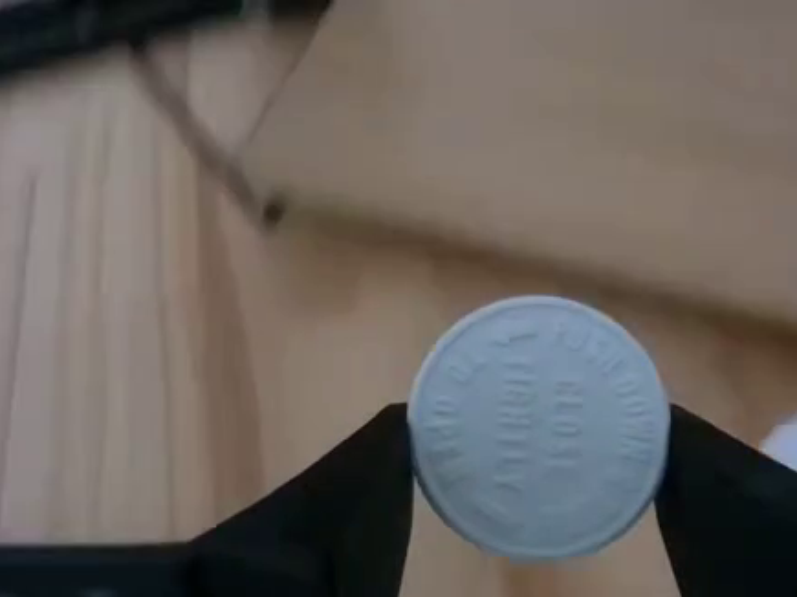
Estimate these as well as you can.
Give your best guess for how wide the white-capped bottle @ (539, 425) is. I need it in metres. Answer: 0.042 m
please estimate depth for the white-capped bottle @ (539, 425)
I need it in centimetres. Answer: 9.7 cm
